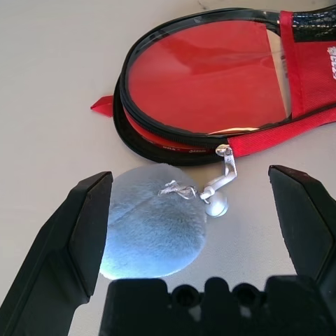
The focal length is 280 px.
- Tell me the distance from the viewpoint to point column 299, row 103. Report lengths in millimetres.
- 233 millimetres
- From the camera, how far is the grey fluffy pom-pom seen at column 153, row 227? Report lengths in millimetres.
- 170 millimetres
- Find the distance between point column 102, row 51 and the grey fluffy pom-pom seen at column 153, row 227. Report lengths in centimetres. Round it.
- 24 centimetres
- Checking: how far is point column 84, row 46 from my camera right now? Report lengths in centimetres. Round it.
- 33 centimetres
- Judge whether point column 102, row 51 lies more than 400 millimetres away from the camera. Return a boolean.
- false
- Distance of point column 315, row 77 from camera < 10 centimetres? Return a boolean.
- false
